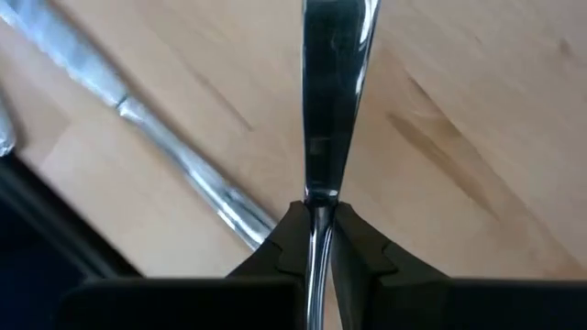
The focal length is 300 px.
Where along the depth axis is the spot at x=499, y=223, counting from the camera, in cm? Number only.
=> 13.3
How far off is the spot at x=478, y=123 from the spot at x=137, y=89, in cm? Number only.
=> 15.9
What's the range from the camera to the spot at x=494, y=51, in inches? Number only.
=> 4.5
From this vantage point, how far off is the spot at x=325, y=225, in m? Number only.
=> 0.096
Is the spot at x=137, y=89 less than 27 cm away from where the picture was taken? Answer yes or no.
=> Yes.
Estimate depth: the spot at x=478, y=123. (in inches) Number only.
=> 4.9
